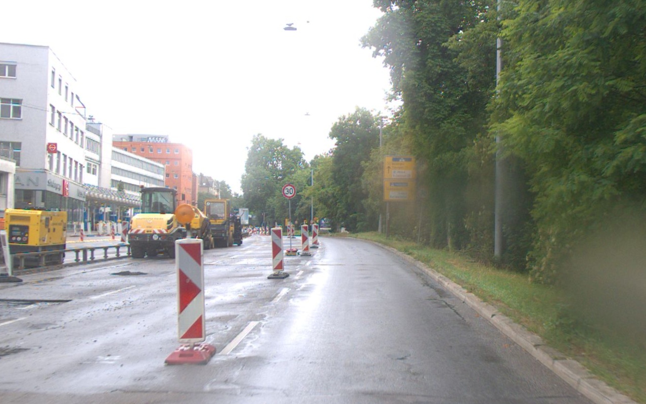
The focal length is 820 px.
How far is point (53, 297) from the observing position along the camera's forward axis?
1559 centimetres

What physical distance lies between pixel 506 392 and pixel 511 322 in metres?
3.98

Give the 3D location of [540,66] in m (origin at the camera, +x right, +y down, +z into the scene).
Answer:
(2.99, -1.77, 11.09)

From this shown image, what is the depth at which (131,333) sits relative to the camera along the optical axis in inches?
422

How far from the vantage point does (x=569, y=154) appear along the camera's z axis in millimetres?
13222

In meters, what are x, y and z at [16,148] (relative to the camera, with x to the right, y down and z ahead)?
(-28.59, -4.72, 78.96)

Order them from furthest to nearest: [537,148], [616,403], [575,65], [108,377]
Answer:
[537,148], [575,65], [108,377], [616,403]

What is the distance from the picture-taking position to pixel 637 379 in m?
6.46

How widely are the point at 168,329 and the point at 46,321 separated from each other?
2.01 m

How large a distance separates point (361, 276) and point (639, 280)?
6777mm

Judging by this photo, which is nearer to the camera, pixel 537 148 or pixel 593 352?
pixel 593 352

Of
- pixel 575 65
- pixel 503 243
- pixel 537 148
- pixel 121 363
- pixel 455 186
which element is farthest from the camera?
pixel 455 186

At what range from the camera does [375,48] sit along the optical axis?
47731 mm

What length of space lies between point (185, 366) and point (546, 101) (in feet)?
22.3

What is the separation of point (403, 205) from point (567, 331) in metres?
56.3

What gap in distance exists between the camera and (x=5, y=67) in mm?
81988

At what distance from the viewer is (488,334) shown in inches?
413

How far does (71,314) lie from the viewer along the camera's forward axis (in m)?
12.8

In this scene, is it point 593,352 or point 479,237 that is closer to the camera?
point 593,352

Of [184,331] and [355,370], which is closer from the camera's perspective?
[355,370]

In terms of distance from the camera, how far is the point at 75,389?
7095mm

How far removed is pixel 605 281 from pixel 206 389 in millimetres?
13288

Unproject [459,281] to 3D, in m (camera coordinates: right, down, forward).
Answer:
(3.03, 1.68, 17.87)
